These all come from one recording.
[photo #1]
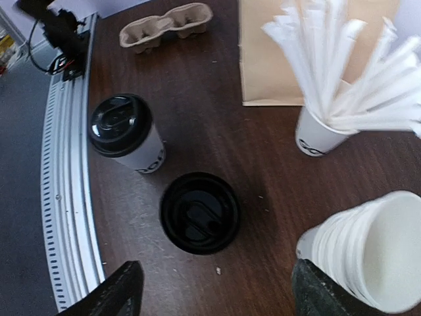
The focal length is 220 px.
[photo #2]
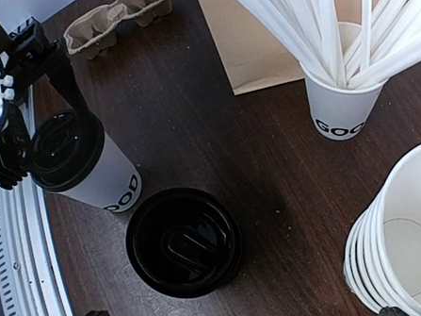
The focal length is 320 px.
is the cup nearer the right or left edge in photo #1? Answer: Right.
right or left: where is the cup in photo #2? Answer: Left.
